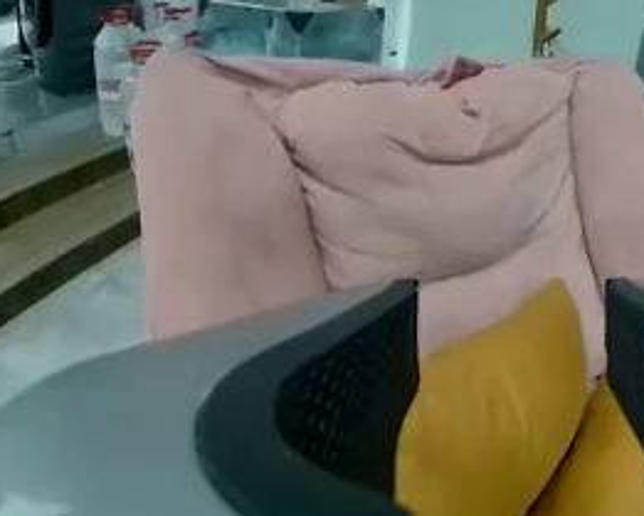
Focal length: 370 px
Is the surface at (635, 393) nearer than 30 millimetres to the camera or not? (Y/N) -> N.
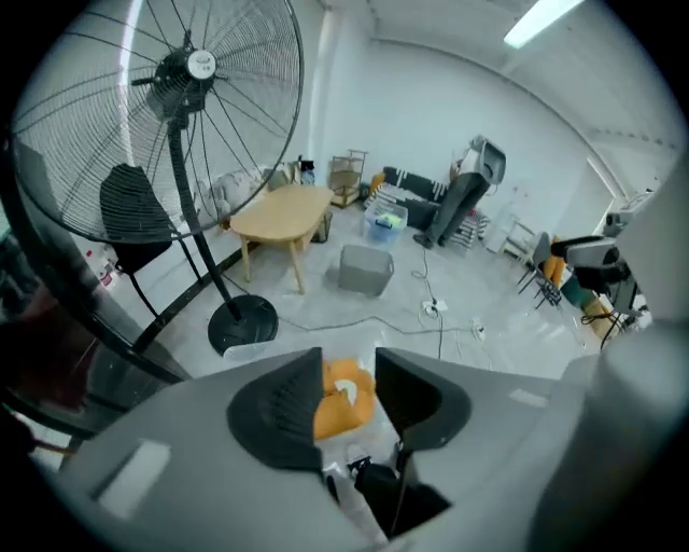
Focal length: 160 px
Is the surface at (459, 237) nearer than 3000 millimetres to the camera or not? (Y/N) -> Y.
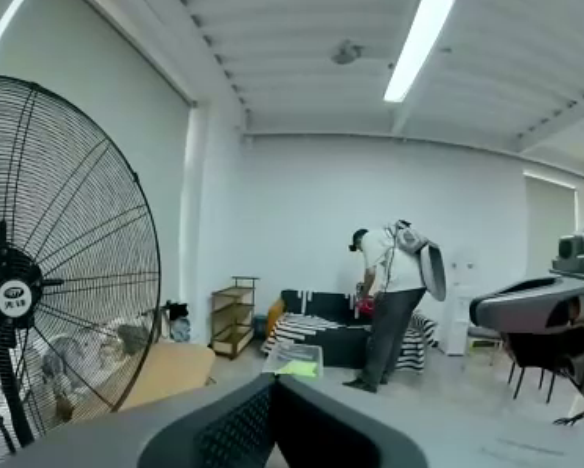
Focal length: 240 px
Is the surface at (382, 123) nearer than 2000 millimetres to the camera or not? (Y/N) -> N.
